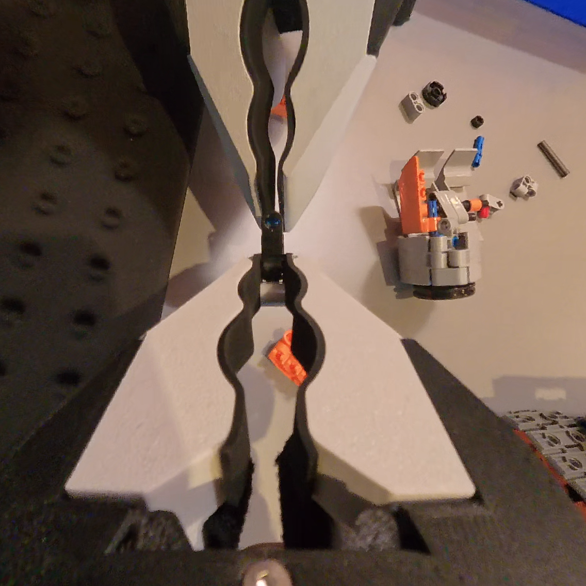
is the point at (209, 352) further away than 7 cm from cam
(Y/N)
Y.
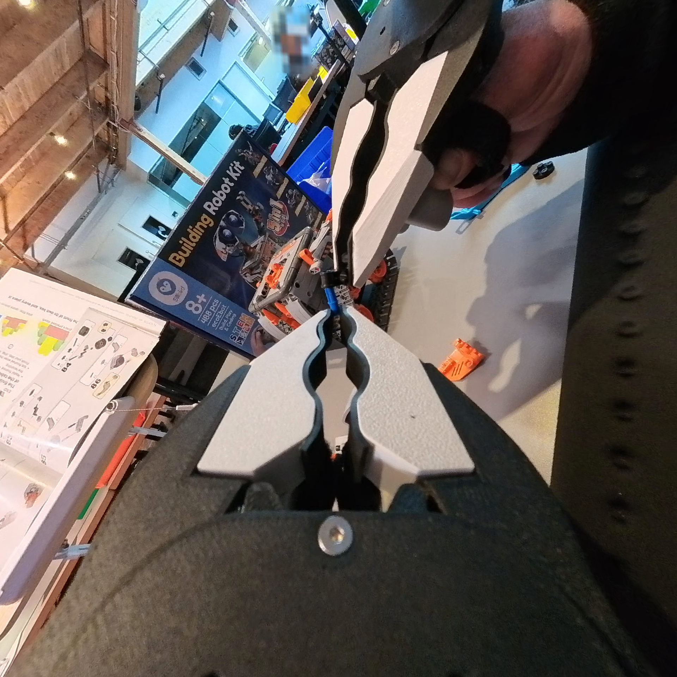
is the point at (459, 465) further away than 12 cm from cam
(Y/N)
N.
